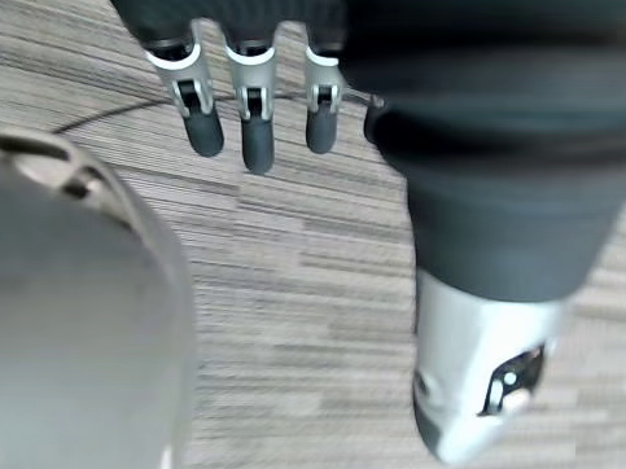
Q1. Which one is more in the foreground, the spot at pixel column 128, row 52 or the spot at pixel column 9, row 331?
A1. the spot at pixel column 9, row 331

Q2. Which has the larger depth value, the spot at pixel column 252, row 242 or the spot at pixel column 503, row 279?
A2. the spot at pixel column 252, row 242

Q3. How far off is the spot at pixel column 252, row 242 from the spot at pixel column 9, row 331, in inches?
A3. approximately 20.4 in

